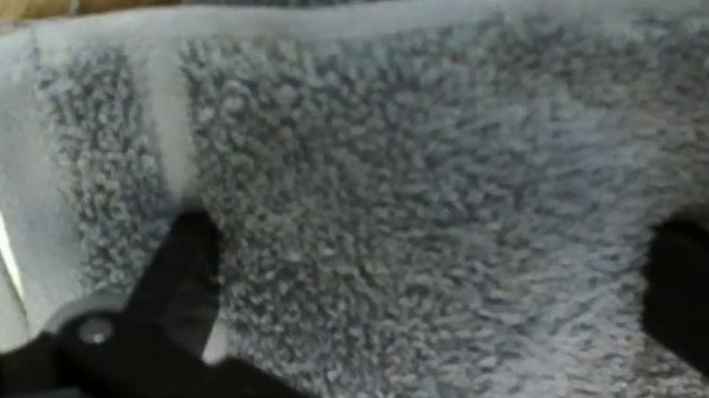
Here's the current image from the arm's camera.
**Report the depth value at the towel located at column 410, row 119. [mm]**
Roughly 140 mm

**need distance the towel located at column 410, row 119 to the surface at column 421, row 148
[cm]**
Roughly 0.6 cm

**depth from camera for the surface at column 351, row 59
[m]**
Roughly 0.135 m

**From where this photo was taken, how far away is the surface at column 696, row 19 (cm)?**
Roughly 13.0 cm

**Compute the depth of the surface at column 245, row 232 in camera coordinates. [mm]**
Roughly 153 mm

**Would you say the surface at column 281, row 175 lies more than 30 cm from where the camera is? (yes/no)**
No

